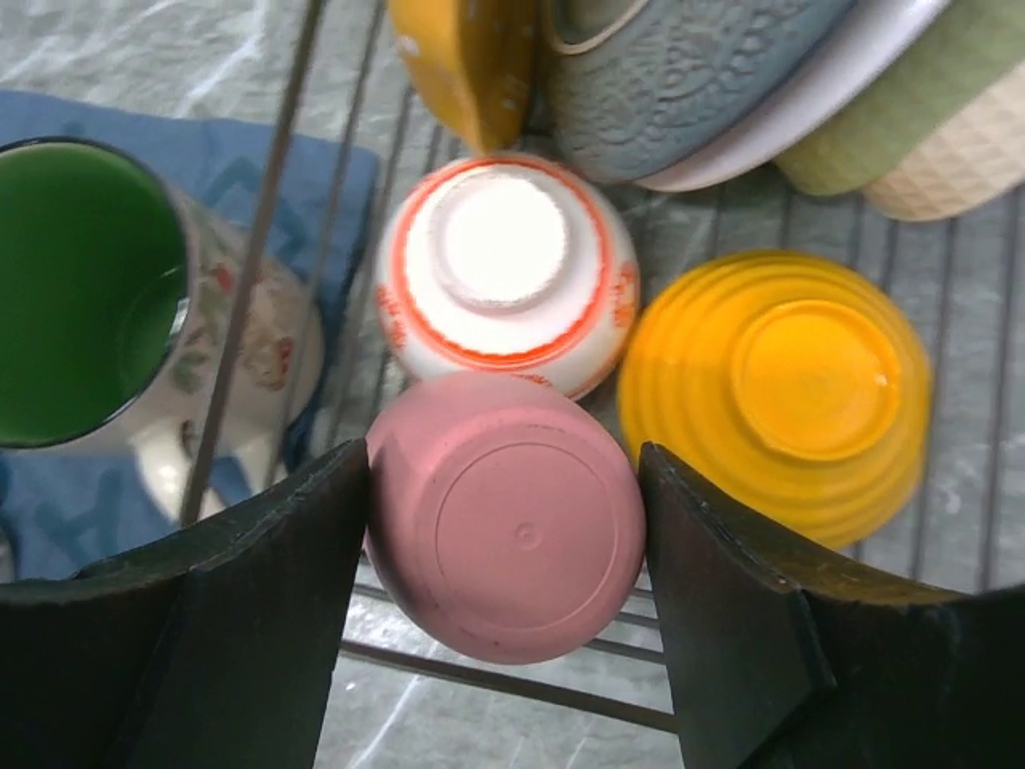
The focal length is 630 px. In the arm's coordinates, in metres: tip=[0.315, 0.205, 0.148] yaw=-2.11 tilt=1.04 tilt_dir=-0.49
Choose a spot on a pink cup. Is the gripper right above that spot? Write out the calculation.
Pink cup: pixel (506, 537)
Spot straight below the gripper: (502, 459)
Error right in the image ~ 0.004 m
Error up in the image ~ -0.016 m
Image right, in the arm's axes = (cos(yaw), sin(yaw)) = (cos(-2.11), sin(-2.11)) = (-0.513, -0.858)
Image up, in the arm's axes = (-sin(yaw), cos(yaw)) = (0.858, -0.513)
Move = error right * image right + error up * image up = 0.004 * (-0.513, -0.858) + (-0.016) * (0.858, -0.513) = (-0.016, 0.005) m
Target = tip + move = (0.315, 0.205) + (-0.016, 0.005) = (0.299, 0.210) m
Distance to move = sqrt((-0.016)**2 + 0.005**2) = 0.017 m
Lined up (within 0.02 m)? 0.017 < 0.02, so yes
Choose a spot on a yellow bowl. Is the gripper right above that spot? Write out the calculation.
Yellow bowl: pixel (777, 372)
Spot straight below the gripper: (502, 459)
Error right in the image ~ 0.086 m
Error up in the image ~ 0.032 m
Image right, in the arm's axes = (cos(yaw), sin(yaw)) = (cos(-2.11), sin(-2.11)) = (-0.513, -0.858)
Image up, in the arm's axes = (-sin(yaw), cos(yaw)) = (0.858, -0.513)
Move = error right * image right + error up * image up = 0.086 * (-0.513, -0.858) + 0.032 * (0.858, -0.513) = (-0.017, -0.090) m
Target = tip + move = (0.315, 0.205) + (-0.017, -0.090) = (0.298, 0.115) m
Distance to move = sqrt((-0.017)**2 + (-0.090)**2) = 0.092 m
Lined up (within 0.02 m)? 0.092 >= 0.02, so no
